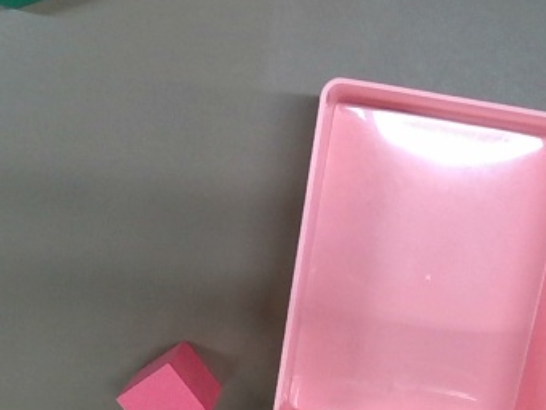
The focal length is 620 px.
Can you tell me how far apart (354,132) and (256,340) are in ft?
0.709

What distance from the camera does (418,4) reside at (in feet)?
1.769

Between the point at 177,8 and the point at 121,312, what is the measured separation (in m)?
0.283

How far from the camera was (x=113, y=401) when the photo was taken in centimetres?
61.7

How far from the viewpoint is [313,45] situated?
553 millimetres

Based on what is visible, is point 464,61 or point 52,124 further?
point 52,124

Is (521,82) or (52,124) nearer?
(521,82)

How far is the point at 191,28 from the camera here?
1.846 ft

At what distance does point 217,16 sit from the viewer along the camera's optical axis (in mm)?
559

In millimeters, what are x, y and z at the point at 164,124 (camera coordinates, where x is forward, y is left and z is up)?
(576, 96, 72)

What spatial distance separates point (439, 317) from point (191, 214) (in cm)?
25.0

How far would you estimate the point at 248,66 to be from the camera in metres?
0.562

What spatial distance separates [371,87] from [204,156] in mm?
183

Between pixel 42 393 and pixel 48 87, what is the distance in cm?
29.3

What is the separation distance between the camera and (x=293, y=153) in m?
0.567

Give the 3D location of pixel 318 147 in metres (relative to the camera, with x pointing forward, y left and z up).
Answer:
(0.468, -0.035, 0.043)

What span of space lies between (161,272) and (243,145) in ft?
0.467

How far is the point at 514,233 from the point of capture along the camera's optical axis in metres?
0.552

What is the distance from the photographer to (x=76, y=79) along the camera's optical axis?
580 mm

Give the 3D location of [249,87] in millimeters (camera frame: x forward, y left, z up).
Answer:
(564, 19, 104)

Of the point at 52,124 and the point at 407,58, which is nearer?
the point at 407,58
